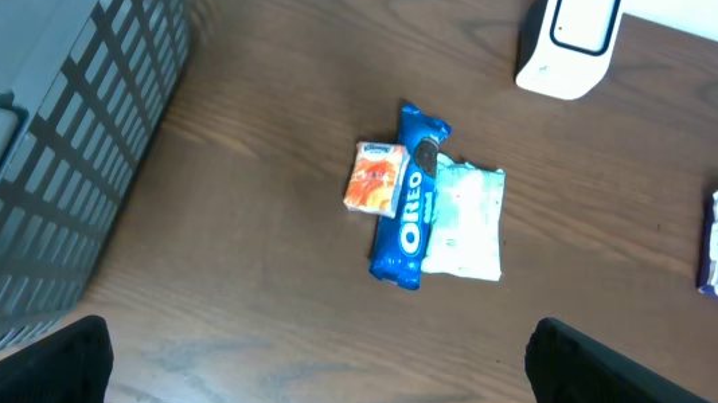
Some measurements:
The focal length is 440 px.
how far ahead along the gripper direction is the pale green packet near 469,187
Approx. 33.7 centimetres.
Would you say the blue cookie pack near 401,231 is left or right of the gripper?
Looks like right.
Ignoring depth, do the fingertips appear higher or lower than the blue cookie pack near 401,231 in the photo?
The fingertips are lower in the photo.
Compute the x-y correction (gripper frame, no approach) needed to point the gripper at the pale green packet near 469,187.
The gripper should go 15.9 centimetres to the right and 12.8 centimetres down.
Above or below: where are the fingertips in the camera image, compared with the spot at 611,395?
The fingertips appear above the spot at 611,395 in the camera image.
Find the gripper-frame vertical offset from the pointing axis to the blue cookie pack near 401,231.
The TCP, moving up or down in the gripper frame to center on the blue cookie pack near 401,231, needs to go 16.1 centimetres down.
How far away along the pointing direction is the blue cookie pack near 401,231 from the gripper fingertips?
30.3 centimetres.
